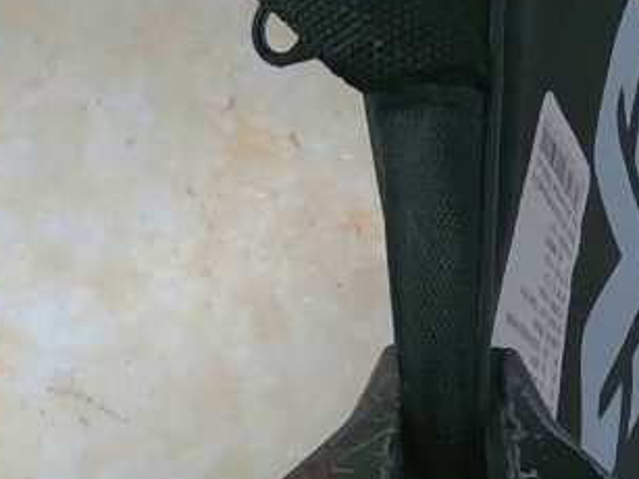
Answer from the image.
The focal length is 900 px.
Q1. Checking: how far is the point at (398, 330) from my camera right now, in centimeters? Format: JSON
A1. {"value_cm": 11.3}

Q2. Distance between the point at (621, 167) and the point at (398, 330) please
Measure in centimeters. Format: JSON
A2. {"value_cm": 10.7}

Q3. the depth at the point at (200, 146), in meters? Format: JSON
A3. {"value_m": 0.346}

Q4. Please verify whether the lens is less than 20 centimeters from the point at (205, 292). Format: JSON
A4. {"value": false}

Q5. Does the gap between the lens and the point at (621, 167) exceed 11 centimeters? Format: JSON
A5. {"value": true}

